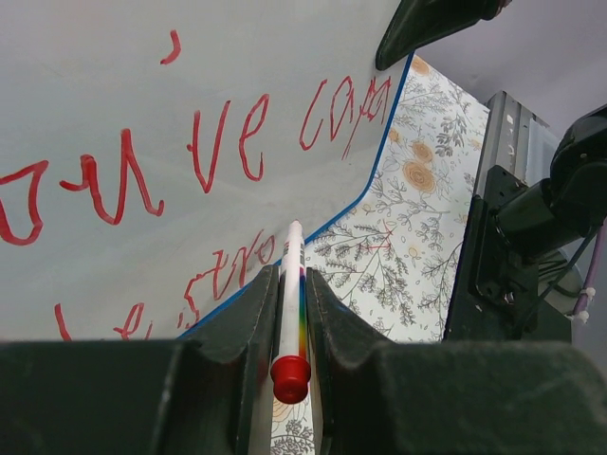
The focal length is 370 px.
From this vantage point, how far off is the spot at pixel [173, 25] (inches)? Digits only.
4.1

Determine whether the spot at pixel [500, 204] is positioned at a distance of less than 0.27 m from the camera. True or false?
False

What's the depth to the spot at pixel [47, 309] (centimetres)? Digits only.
12.3

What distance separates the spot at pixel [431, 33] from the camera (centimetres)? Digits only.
20.9

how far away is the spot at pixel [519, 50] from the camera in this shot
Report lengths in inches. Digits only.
20.3

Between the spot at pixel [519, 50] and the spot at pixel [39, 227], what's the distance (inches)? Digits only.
24.4

